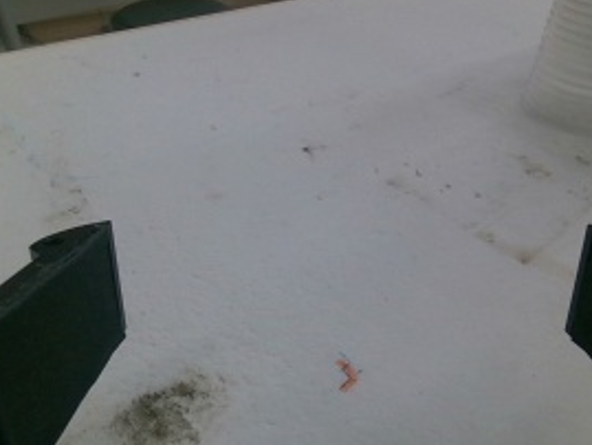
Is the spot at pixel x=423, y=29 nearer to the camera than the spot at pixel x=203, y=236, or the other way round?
spot at pixel x=203, y=236
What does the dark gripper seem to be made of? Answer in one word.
Plastic
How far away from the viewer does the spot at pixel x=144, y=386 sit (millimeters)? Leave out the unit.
141
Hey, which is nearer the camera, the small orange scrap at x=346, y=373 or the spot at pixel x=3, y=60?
small orange scrap at x=346, y=373
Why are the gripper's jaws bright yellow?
They aren't yellow; they're black.
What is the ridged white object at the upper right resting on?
The stained white surface
